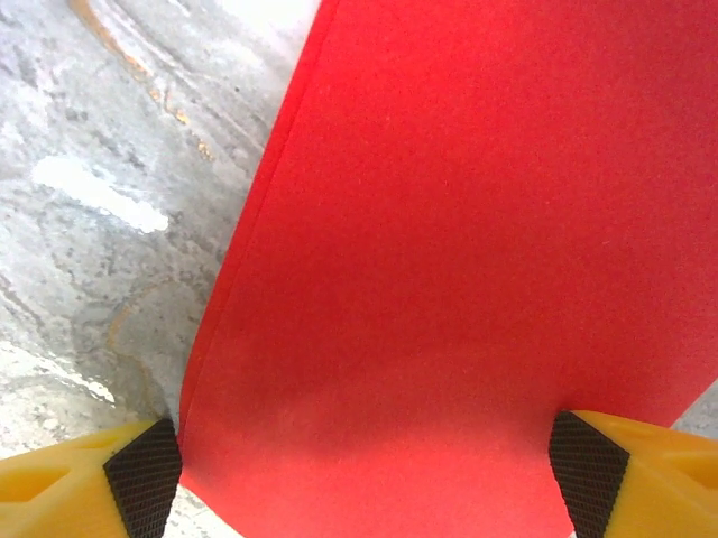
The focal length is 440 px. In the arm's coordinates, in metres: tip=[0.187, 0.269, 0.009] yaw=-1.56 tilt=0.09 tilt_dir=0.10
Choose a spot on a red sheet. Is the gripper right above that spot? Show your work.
Red sheet: pixel (472, 251)
Spot straight below the gripper: (365, 435)
Error right in the image ≈ 0.019 m
Error up in the image ≈ 0.042 m
Image right, in the arm's axes = (cos(yaw), sin(yaw)) = (cos(-1.56), sin(-1.56)) = (0.011, -1.000)
Image up, in the arm's axes = (-sin(yaw), cos(yaw)) = (1.000, 0.011)
Move = error right * image right + error up * image up = 0.019 * (0.011, -1.000) + 0.042 * (1.000, 0.011) = (0.042, -0.019) m
New position = tip + move = (0.187, 0.269) + (0.042, -0.019) = (0.229, 0.250) m
Distance to move = sqrt(0.042^2 + (-0.019)^2) = 0.046 m
Lined up (within 0.02 m)? 0.046 >= 0.02, so no
